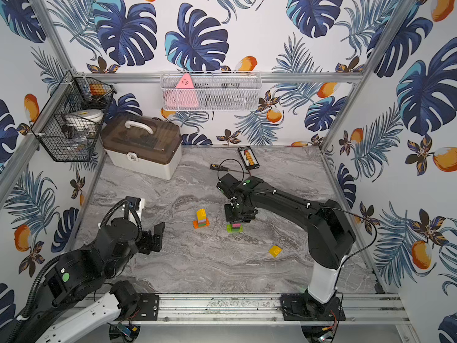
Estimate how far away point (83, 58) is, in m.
0.897
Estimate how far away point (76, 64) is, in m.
0.924
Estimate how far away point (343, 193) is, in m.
1.108
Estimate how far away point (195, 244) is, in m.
0.899
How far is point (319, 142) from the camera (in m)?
1.254
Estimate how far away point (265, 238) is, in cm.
91.4
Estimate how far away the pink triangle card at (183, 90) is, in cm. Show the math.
Real size ≈ 12.6 cm
Endpoints: (183, 74), (183, 107)
Size in the image = 107 - 74 = 33 px
Focal length ≈ 230 px
Distance from the camera = focal length * real size / size in the image = 230 * 12.6 / 33 = 87.8 cm
